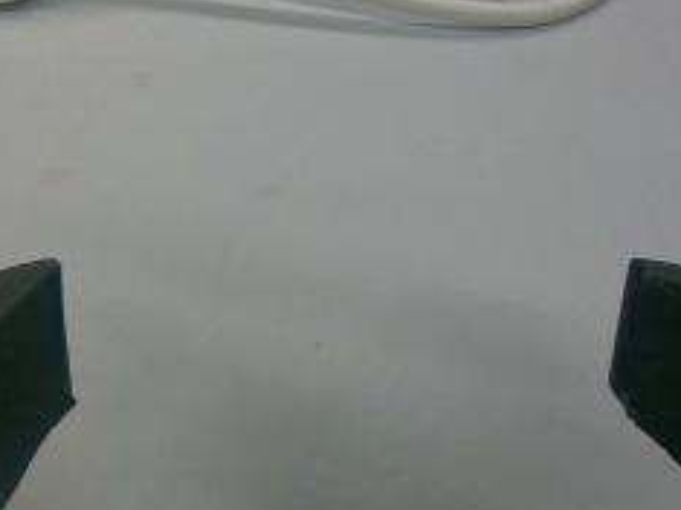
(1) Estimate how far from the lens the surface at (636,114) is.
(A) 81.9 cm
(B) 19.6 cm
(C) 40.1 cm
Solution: B
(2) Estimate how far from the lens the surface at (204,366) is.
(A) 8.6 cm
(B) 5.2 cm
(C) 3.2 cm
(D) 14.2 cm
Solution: D
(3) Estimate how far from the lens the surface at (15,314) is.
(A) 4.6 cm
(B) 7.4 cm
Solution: B
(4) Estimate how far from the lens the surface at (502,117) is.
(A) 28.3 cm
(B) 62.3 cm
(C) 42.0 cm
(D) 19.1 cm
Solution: D
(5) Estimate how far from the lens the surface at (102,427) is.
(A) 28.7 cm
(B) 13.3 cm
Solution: B
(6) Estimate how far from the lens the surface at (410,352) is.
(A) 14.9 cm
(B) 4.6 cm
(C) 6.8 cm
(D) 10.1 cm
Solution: A
